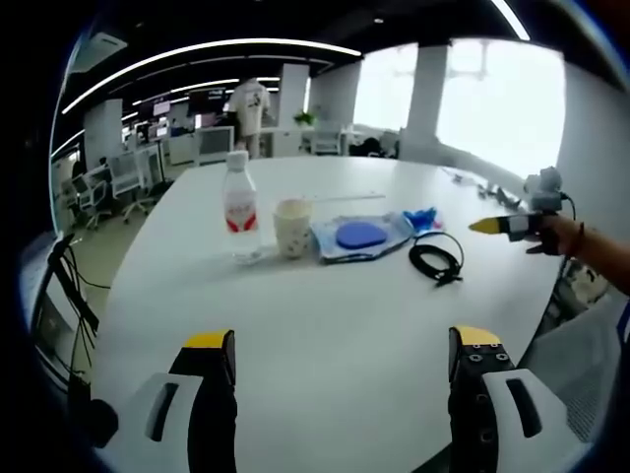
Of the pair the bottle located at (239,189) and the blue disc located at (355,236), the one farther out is the blue disc.
